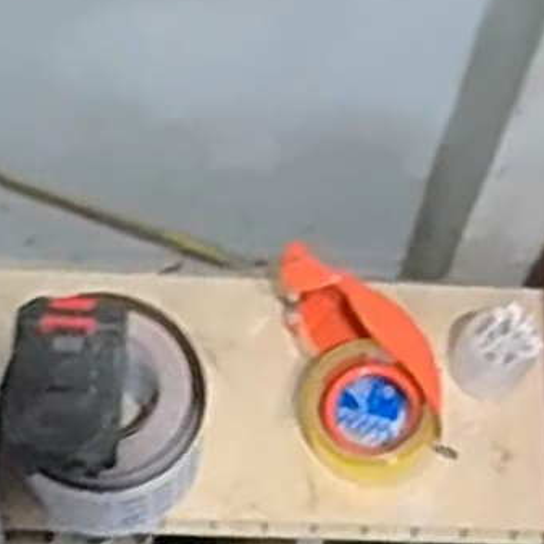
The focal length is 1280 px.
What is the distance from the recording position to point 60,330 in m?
0.834

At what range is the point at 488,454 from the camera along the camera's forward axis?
980 millimetres

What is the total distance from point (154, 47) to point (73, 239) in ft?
0.961

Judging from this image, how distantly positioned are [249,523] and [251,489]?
0.081 ft

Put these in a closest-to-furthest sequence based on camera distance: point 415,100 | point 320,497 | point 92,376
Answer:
point 92,376, point 320,497, point 415,100

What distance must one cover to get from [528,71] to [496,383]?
0.244 metres

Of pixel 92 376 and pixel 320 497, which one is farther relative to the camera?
pixel 320 497

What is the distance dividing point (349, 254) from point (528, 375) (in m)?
0.315

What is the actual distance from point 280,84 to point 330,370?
0.858 feet

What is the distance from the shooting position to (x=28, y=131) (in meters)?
1.115

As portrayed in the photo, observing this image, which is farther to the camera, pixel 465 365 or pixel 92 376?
pixel 465 365

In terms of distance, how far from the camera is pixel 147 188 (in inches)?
46.55

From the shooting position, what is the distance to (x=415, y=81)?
1.065m

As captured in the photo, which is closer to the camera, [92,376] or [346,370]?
[92,376]

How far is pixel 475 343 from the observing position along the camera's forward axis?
984mm

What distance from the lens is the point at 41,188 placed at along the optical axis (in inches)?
46.76

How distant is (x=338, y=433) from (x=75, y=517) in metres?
0.201

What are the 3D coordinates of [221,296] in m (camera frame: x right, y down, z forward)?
(-0.040, 0.019, 1.020)

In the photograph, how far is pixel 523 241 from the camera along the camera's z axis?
1054 mm

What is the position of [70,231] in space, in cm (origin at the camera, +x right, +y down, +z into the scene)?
(-19.7, -3.9, 124.8)

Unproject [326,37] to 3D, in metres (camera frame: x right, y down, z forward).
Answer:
(0.043, -0.185, 1.018)

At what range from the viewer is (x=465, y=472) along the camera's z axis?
3.191 feet

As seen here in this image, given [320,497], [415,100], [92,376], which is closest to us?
[92,376]
